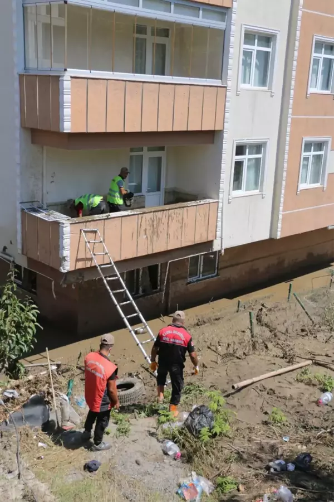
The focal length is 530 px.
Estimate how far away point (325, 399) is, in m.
9.219
